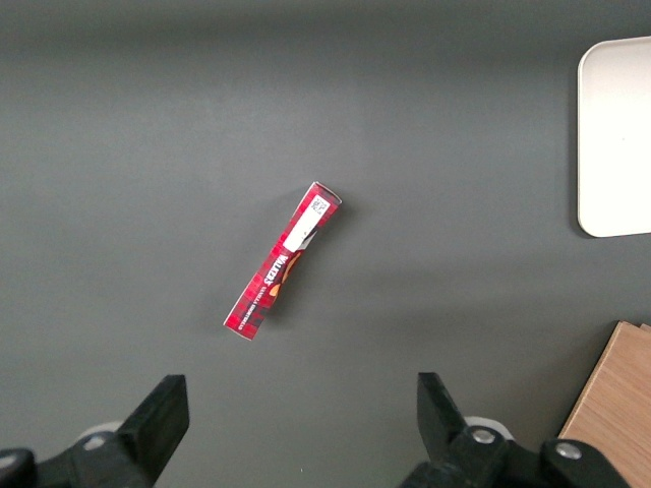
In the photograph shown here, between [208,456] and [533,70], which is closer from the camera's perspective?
[533,70]

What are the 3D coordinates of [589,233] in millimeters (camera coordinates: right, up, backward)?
(373, 23, -561)

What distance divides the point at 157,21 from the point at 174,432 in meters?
0.553

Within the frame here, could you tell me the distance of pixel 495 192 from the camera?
55.1 cm

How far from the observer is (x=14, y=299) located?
1.879 feet

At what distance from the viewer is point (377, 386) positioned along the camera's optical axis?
603 mm

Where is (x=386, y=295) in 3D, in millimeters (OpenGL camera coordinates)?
(84, -67, -577)

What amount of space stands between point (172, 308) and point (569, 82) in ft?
2.088

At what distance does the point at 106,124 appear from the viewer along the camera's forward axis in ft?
1.754

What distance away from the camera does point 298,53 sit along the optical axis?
51.9 centimetres

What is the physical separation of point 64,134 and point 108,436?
1.868 ft

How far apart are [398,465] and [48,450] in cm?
57.3

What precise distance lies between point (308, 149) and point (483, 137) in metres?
0.240

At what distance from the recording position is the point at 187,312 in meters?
0.578

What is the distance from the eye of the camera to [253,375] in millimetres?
597

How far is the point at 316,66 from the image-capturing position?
1.712ft

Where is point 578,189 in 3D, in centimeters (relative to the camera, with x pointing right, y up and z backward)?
(35.2, 8.4, -55.2)

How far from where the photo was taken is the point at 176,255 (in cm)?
56.4

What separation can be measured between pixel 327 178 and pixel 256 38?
8.04 inches

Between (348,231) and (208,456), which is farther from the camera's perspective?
(208,456)

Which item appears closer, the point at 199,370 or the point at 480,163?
the point at 480,163
